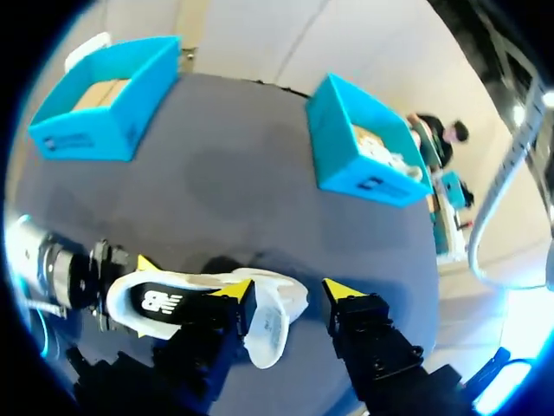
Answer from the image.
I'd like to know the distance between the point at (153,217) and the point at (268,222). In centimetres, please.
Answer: 20.9 centimetres.
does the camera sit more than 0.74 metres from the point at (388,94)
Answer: Yes.
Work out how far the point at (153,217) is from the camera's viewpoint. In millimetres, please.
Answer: 244 millimetres.
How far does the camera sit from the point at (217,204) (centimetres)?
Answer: 30.2 centimetres.
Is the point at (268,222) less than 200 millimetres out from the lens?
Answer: No.
